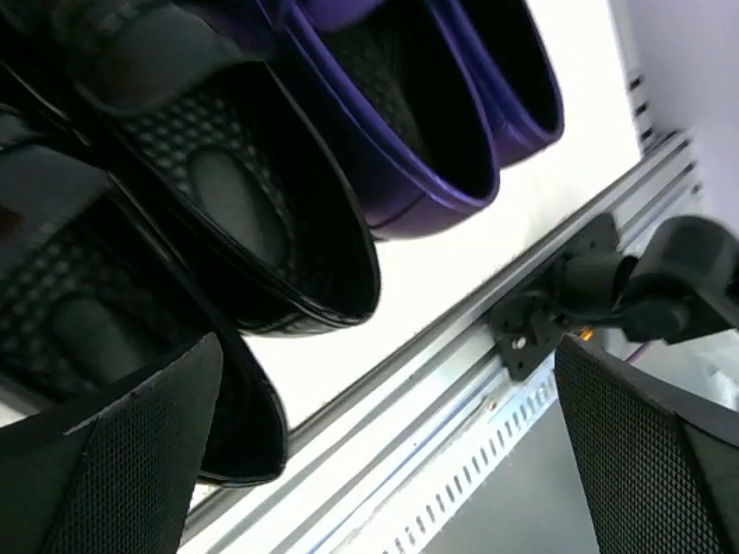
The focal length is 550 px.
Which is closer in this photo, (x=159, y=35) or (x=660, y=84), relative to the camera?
(x=159, y=35)

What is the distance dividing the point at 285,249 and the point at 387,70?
0.121m

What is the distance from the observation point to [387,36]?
0.292 metres

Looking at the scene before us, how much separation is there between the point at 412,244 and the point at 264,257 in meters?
0.151

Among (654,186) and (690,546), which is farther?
(654,186)

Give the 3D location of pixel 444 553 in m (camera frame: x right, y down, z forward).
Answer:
(0.057, 0.208, 0.405)

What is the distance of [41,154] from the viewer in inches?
7.15

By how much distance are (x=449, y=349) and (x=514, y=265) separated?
0.325ft

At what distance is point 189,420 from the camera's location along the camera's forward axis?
0.128 metres

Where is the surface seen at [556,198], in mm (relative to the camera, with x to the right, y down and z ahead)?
(166, -69, 477)

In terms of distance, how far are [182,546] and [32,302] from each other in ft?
0.535

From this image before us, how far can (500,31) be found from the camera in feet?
1.032

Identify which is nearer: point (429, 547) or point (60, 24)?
point (60, 24)

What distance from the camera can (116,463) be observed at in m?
0.096

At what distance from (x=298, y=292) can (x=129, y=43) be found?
10.5 cm

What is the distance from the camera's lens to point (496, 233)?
16.87 inches

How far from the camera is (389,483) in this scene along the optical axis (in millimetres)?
369

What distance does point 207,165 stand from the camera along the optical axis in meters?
0.243

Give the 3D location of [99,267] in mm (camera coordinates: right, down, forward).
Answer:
(-98, -3, 205)

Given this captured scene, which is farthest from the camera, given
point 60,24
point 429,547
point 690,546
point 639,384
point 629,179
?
point 629,179

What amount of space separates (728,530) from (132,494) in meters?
0.098

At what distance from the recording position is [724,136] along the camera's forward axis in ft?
1.975

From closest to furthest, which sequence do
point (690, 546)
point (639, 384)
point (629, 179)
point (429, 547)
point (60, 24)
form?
point (690, 546) < point (639, 384) < point (60, 24) < point (429, 547) < point (629, 179)
